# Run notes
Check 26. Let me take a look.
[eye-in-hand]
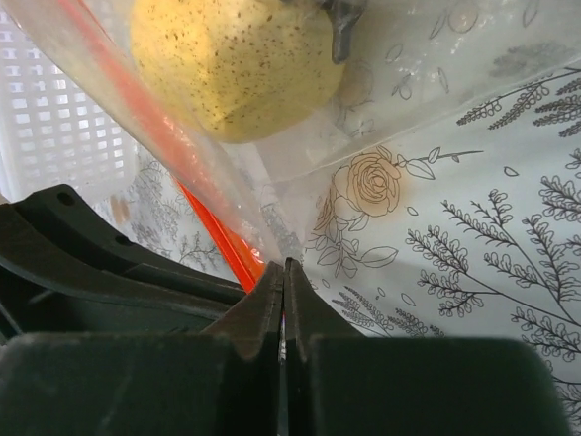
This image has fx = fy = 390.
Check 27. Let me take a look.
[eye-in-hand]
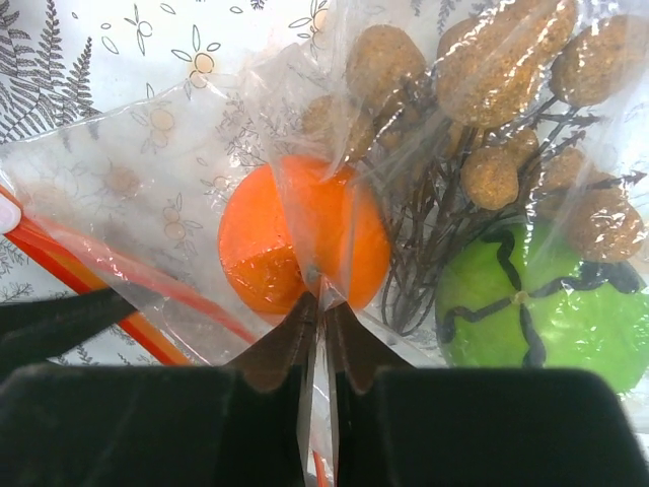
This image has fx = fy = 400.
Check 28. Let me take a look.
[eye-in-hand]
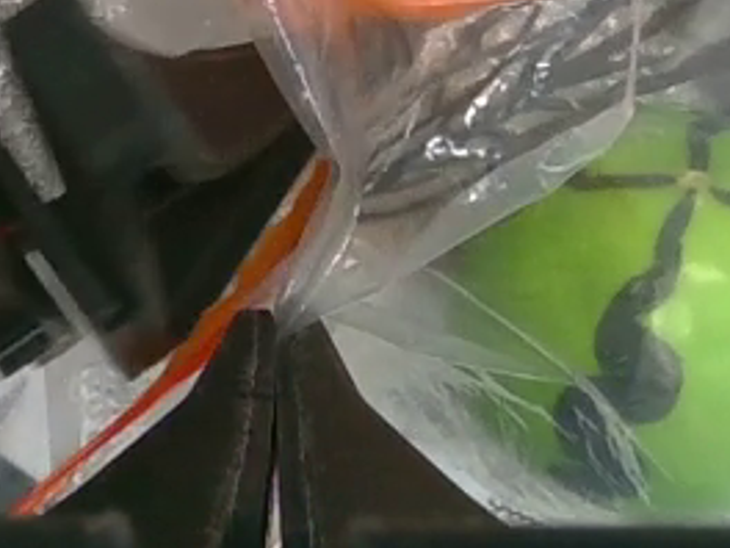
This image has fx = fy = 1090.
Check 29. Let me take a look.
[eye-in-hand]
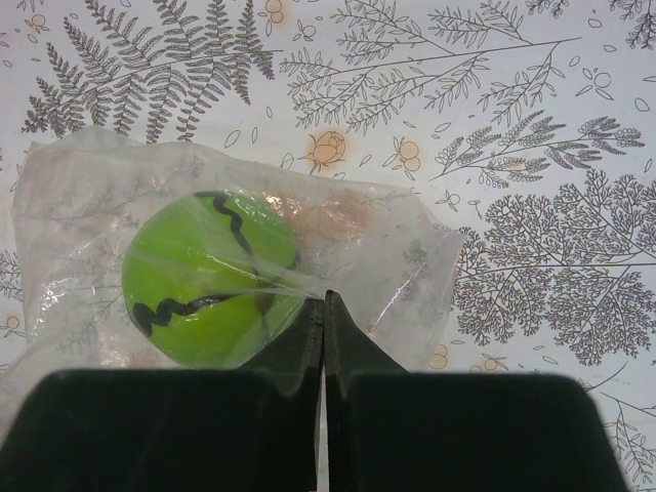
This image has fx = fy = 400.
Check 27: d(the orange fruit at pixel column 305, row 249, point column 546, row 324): 86 mm
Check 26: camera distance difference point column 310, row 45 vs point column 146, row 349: 84 mm
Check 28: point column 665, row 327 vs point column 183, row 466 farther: point column 665, row 327
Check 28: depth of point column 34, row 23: 111 mm
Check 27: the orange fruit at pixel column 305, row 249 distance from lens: 143 mm
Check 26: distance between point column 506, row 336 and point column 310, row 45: 112 mm
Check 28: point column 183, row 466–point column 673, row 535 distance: 62 mm
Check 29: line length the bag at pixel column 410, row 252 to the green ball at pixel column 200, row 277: 115 mm
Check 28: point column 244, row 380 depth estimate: 116 mm
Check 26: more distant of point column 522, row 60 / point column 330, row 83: point column 330, row 83
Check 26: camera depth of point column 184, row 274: 164 mm
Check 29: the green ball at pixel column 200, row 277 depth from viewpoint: 177 mm
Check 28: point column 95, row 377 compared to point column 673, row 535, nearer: point column 673, row 535
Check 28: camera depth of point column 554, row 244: 206 mm
